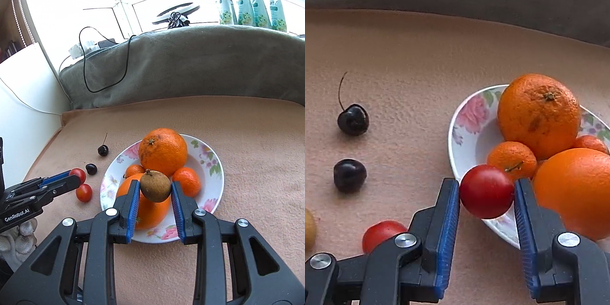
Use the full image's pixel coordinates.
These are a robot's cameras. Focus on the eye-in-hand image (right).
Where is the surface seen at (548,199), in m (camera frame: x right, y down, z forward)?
(0.059, 0.032, 0.177)

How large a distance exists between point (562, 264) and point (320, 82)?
249 mm

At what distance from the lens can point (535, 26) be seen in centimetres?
39.1

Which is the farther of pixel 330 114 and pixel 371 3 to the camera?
pixel 371 3

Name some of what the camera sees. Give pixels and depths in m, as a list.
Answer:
- red cherry tomato (486, 191): 0.118 m
- stalk (340, 92): 0.241 m

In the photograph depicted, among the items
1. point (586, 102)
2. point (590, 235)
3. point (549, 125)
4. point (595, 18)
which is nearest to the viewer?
point (590, 235)

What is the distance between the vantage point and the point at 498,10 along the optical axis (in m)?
0.350

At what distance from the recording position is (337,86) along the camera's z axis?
24.4 centimetres

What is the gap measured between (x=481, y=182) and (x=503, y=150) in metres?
0.088

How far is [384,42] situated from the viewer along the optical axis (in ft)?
0.978

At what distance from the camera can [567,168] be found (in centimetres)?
17.4

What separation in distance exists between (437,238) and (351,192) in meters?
0.121

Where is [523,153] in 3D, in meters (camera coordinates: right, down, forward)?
(0.047, 0.001, 0.200)

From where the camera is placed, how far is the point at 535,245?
0.265ft

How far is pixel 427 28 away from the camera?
33.0 centimetres

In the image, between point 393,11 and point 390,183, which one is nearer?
point 390,183

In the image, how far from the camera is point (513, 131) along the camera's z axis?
21.7 cm

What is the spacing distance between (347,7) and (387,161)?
213 millimetres
